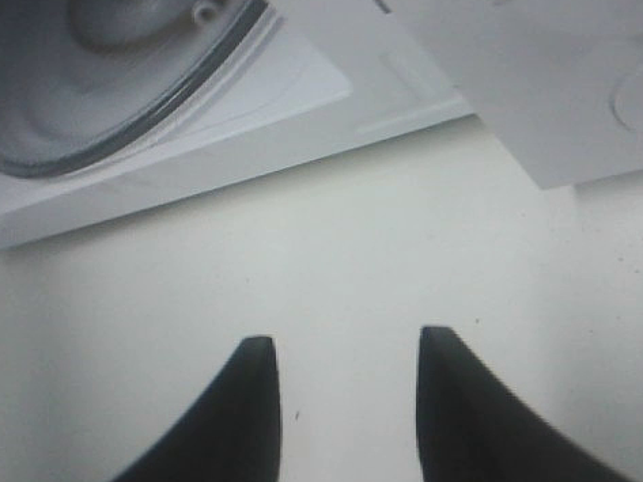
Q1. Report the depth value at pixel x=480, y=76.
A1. 134 mm

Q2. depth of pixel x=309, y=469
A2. 217 mm

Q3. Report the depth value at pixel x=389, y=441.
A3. 204 mm

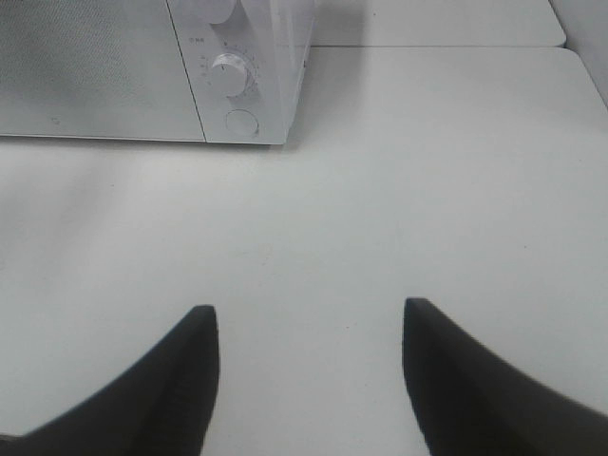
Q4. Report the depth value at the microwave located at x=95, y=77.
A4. 474 mm

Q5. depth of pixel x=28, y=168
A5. 531 mm

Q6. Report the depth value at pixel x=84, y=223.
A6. 473 mm

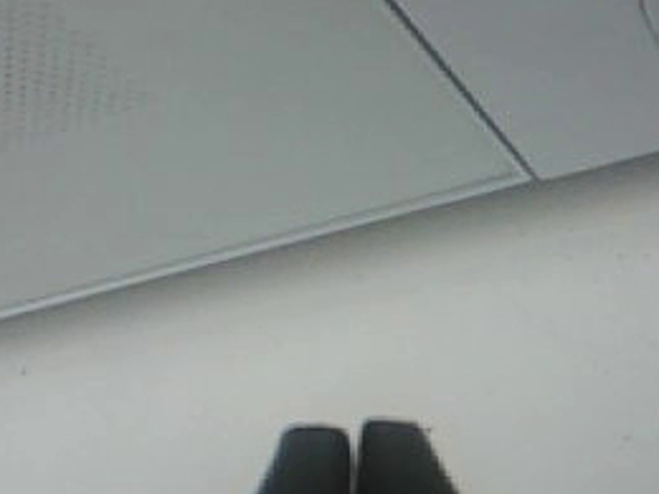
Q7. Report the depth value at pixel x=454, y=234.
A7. 215 mm

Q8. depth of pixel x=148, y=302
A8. 255 mm

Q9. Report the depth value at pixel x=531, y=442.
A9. 189 mm

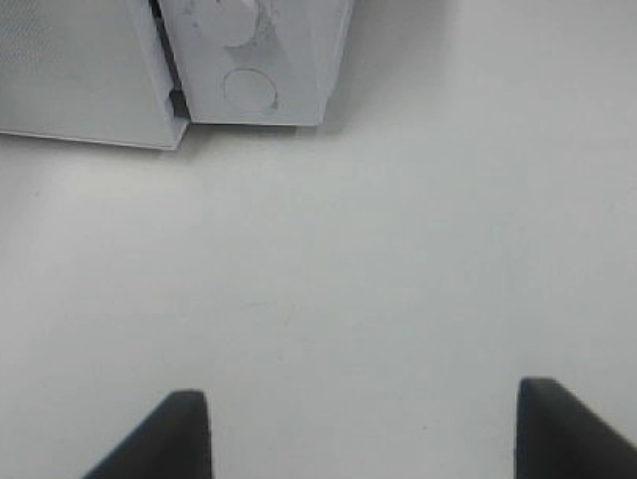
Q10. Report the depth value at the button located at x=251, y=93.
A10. 501 mm

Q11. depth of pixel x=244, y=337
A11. 428 mm

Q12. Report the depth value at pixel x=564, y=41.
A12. 589 mm

